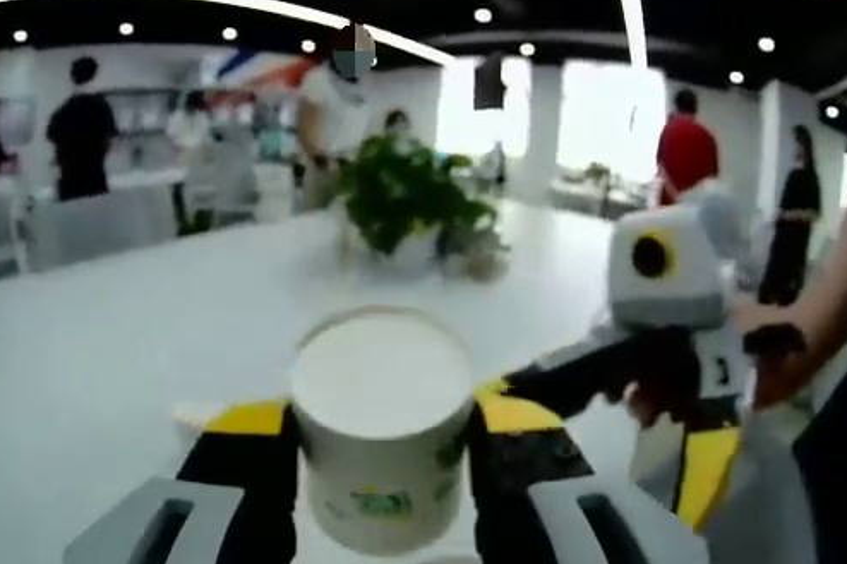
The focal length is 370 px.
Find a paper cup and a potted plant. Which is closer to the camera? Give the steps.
Paper cup: pixel (379, 376), depth ≈ 9.2 cm
Potted plant: pixel (402, 196), depth ≈ 73.4 cm
Comparison: 9.2 < 73.4
Answer: paper cup
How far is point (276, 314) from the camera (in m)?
0.648
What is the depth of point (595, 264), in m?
0.971
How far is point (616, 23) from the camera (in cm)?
315.8
